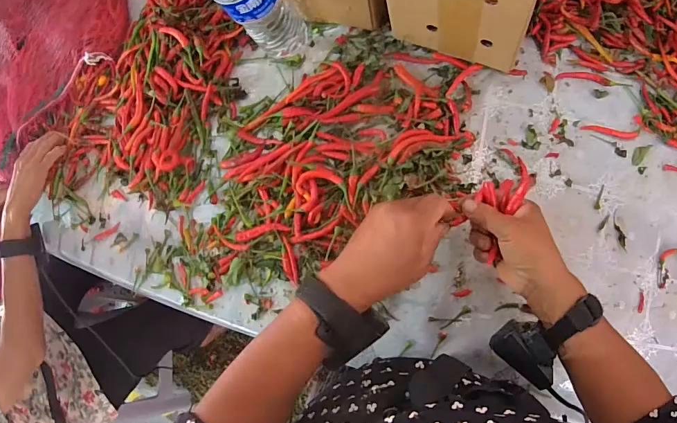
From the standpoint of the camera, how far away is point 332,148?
0.491 m

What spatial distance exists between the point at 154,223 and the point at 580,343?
0.517 m

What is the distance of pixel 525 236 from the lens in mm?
353

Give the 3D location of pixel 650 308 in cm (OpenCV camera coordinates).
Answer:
(38.0, 11.2, 40.9)

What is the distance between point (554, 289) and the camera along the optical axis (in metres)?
0.336

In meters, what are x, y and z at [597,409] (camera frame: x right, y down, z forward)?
(0.227, 0.173, 0.294)

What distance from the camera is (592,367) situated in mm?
304

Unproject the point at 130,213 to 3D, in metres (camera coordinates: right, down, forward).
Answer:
(-0.289, -0.002, 0.543)

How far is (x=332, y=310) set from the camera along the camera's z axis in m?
0.331

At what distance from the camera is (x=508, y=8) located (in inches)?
13.20

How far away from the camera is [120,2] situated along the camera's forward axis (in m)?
0.590

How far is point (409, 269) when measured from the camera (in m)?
0.349

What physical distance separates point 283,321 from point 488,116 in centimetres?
33.0

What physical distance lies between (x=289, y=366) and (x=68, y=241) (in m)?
0.459

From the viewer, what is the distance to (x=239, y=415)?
0.296m

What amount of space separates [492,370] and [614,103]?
370mm

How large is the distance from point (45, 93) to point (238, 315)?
0.519 m
